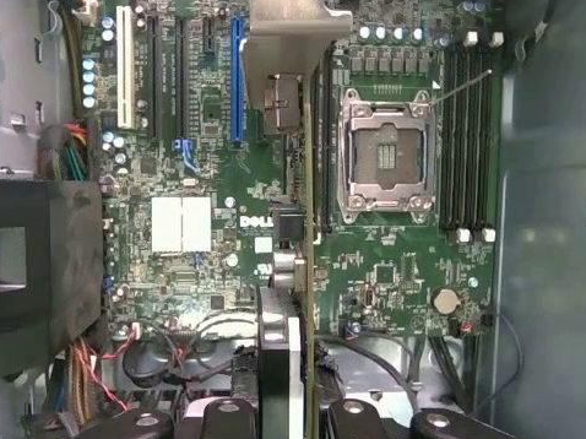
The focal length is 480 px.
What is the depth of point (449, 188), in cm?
37.6
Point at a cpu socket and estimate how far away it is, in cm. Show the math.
Location: (386, 137)
Endpoints: (386, 102), (386, 211)
Size in pixels = 211 - 102 = 109 px
True size ≈ 8.3 cm
Distance = focal length * true size / size in pixels = 480 * 8.3 / 109 = 36.6 cm
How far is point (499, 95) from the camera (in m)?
0.374
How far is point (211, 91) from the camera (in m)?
0.363
